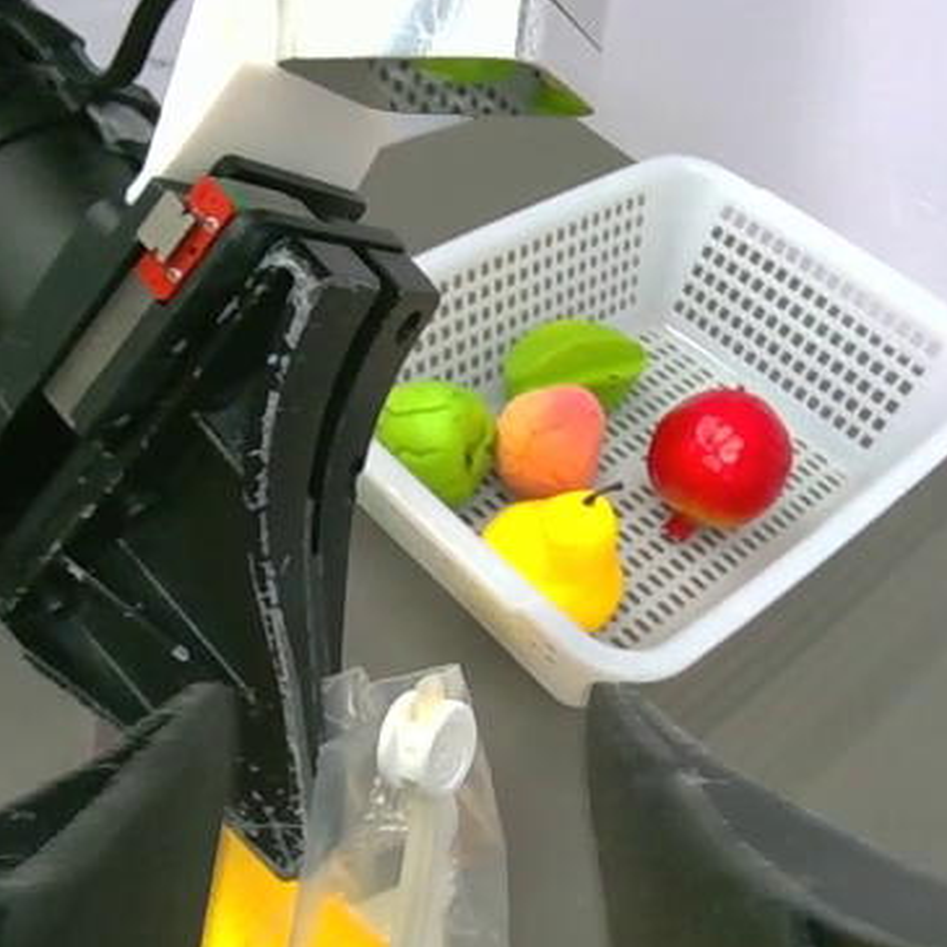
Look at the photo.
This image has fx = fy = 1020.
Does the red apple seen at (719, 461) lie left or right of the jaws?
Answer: right
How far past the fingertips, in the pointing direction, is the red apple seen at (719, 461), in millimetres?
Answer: ~311 millimeters
